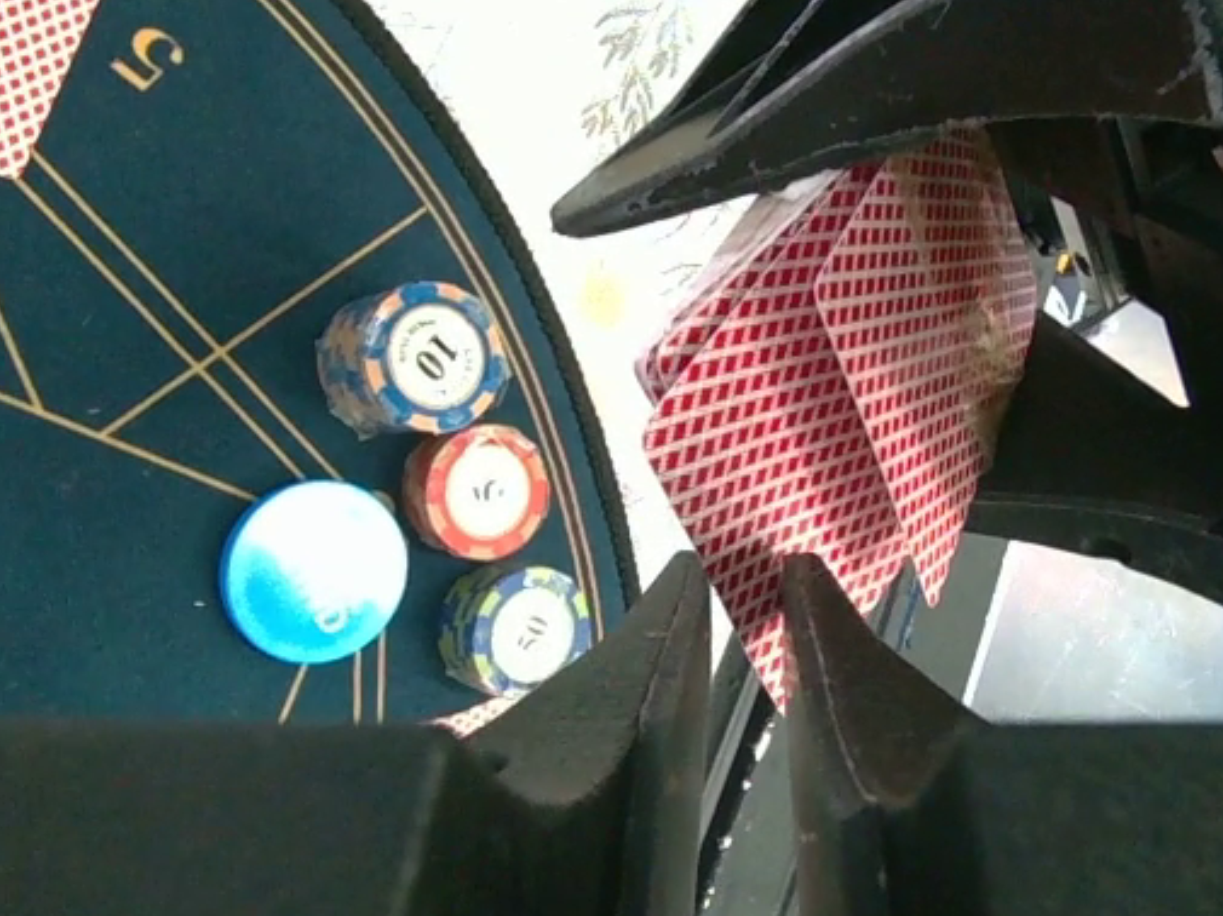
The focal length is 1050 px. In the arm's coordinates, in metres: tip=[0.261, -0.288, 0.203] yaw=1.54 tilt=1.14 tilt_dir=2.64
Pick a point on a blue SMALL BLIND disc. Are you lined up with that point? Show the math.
Blue SMALL BLIND disc: at (313, 563)
Going straight down, the gripper lands at: (750, 561)
Gap right in the image ≈ 0.008 m (as if seen from straight overhead; perspective puts the point's pixel left of the landing spot)
Gap up in the image ≈ -0.009 m
Image right, in the arm's axes = (cos(yaw), sin(yaw)) = (cos(1.54), sin(1.54)) = (0.031, 1.000)
Image up, in the arm's axes = (-sin(yaw), cos(yaw)) = (-1.000, 0.031)
Move = gap right * image right + gap up * image up = 0.008 * (0.031, 1.000) + (-0.009) * (-1.000, 0.031) = (0.009, 0.008) m
Goal = tip + move = (0.261, -0.288) + (0.009, 0.008) = (0.270, -0.280) m
Length of the move = sqrt(0.009^2 + 0.008^2) = 0.012 m
Lined up (within 0.02 m)? 0.012 < 0.02, so yes
